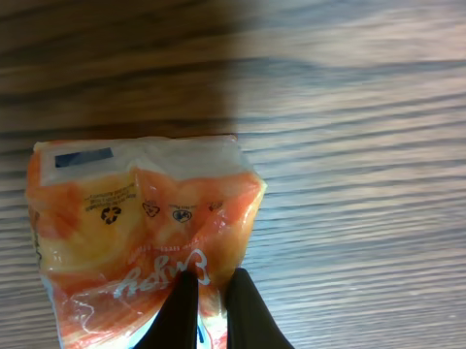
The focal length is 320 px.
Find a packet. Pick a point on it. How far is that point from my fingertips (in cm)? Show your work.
Where the fingertips would meet: pixel (204, 286), depth ~ 9.5 cm
Packet: pixel (143, 203), depth ~ 8.2 cm
Forward = object depth - fingertip depth = 8.2 - 9.5 = -1.3 cm
Right of the fingertips ~ -1.6 cm
Down from the fingertips ~ -2.6 cm
Distance = sqrt(forward**2 + right**2 + down**2) = sqrt((-1.3)**2 + (-1.6)**2 + (-2.6)**2) = 3.3 cm
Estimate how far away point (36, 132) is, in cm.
8.5
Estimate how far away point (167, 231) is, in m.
0.083
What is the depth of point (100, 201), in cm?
8.0
